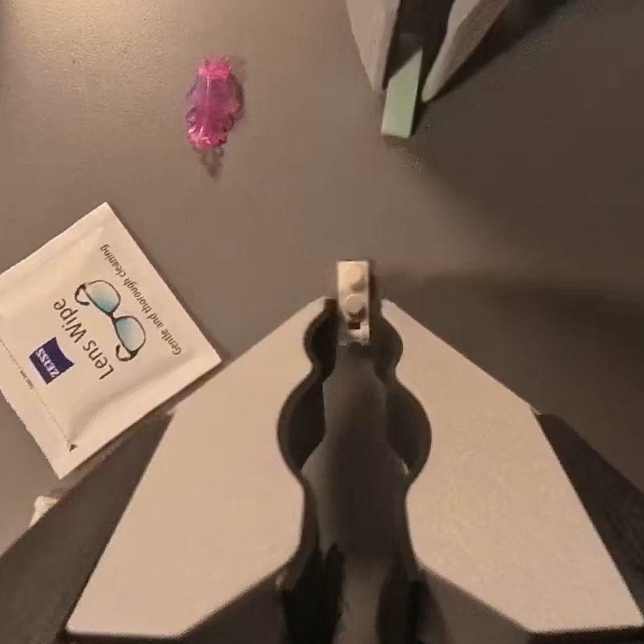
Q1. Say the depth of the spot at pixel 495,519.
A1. The camera is 7.4 cm from the spot at pixel 495,519.

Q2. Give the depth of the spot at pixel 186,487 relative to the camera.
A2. Roughly 8.2 cm from the viewpoint.

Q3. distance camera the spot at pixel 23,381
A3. About 15.5 cm from the camera.

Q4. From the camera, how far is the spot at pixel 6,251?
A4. Close to 16.3 cm.

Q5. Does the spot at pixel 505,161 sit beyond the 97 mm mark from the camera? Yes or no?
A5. Yes

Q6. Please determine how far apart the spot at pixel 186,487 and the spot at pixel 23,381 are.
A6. My estimate is 9.3 cm.

